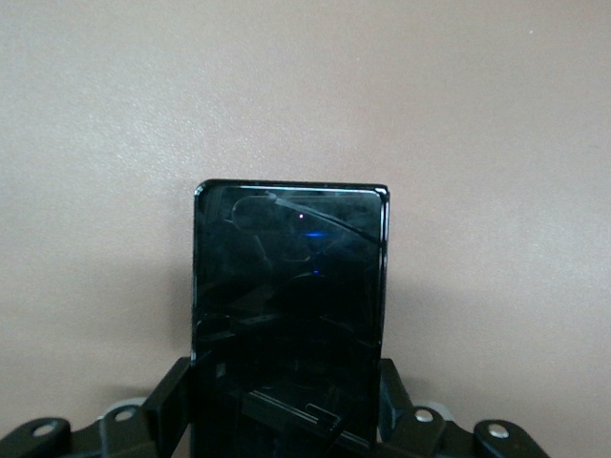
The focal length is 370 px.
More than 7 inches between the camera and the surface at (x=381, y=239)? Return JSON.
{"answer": false}
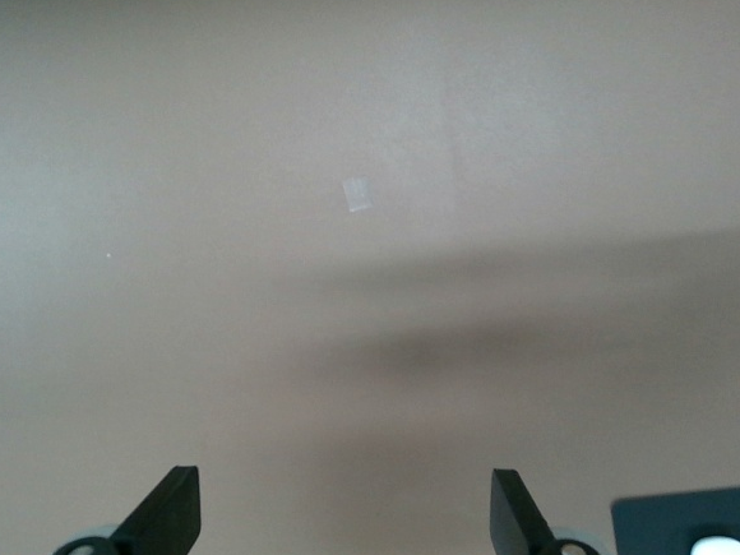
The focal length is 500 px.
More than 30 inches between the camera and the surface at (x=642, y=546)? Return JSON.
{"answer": false}
